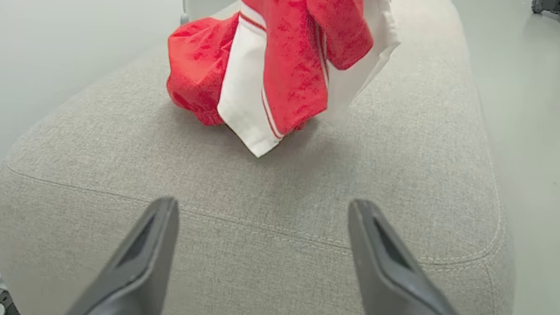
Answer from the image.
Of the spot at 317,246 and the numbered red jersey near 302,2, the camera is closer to the numbered red jersey near 302,2.
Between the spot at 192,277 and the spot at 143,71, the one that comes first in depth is the spot at 192,277.
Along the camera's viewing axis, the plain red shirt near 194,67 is 15.5 in out.
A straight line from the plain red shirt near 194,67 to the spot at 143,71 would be 8.2 in long.
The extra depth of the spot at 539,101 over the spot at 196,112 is 41.3 in.
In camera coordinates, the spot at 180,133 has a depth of 17.3 in.
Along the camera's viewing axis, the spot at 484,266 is 13.9 in out.
